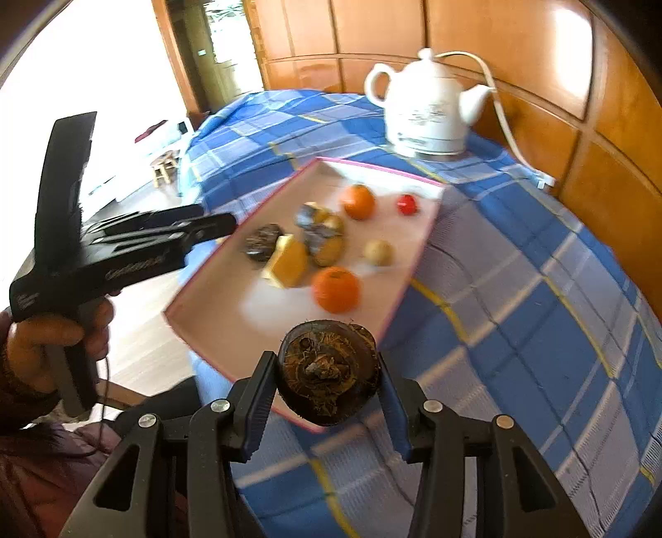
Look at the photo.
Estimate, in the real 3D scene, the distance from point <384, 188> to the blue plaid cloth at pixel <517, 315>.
9.0 inches.

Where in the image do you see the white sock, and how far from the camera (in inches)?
Not visible.

